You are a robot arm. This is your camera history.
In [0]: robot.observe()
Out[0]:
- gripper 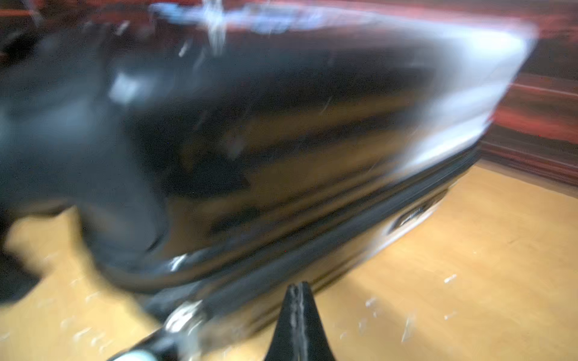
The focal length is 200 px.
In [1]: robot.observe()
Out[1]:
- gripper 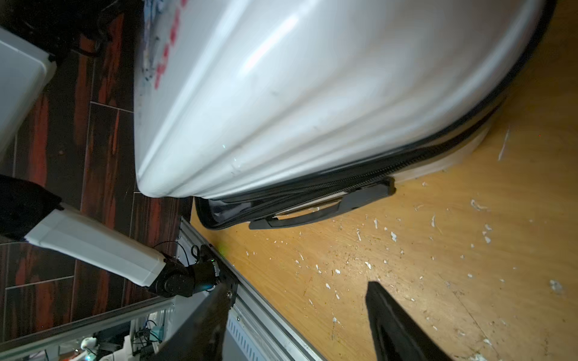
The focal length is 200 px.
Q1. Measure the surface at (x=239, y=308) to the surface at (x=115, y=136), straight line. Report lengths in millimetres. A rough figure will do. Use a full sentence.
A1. The straight-line distance between the surface at (x=239, y=308) and the surface at (x=115, y=136) is 572 mm.

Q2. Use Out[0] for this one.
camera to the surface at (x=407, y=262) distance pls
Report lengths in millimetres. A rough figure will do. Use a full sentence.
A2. In camera coordinates, the surface at (x=407, y=262) has a depth of 274 mm.

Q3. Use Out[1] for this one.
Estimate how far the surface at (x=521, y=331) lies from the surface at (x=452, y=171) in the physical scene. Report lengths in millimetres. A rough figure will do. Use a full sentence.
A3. From the surface at (x=452, y=171) to the surface at (x=521, y=331) it is 137 mm.

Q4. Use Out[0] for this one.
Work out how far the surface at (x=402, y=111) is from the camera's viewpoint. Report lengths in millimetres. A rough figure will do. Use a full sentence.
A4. The surface at (x=402, y=111) lies at roughly 111 mm from the camera.

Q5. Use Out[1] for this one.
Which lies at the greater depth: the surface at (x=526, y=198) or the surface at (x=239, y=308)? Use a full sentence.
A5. Looking at the surface at (x=526, y=198) and the surface at (x=239, y=308), the one further back is the surface at (x=239, y=308).

